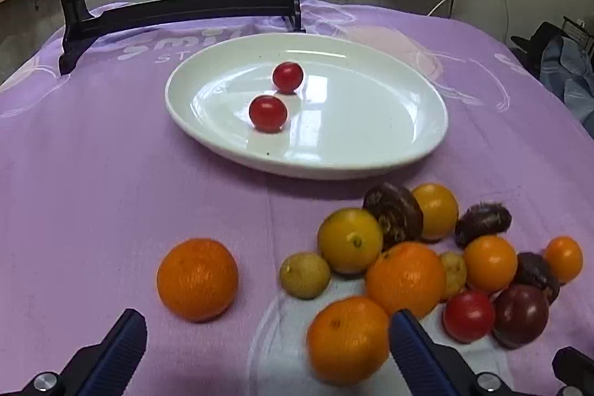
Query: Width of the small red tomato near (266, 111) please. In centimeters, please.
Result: about 3.1 centimeters
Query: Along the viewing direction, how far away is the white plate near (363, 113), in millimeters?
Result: about 294 millimeters
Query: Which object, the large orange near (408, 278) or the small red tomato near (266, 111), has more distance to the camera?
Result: the small red tomato
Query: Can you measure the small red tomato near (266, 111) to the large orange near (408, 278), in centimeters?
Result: about 16.8 centimeters
